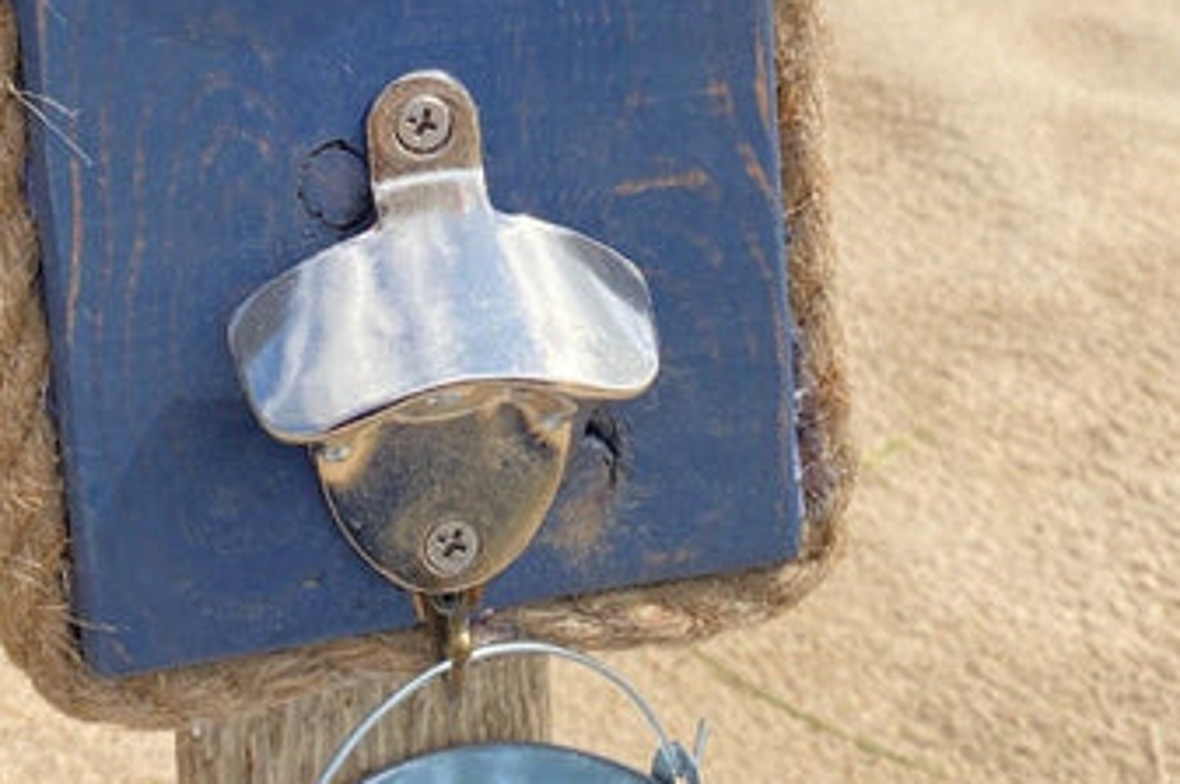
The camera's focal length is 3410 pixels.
Prompt: what is distance between the bucket handle located at [512, 649] and the metal bottle opener located at [442, 351]
Response: 7.5 cm

Prompt: Does the metal bottle opener located at [442, 351] have a width larger than 10 cm? Write 1 for yes and 0 for no.
Response: 0

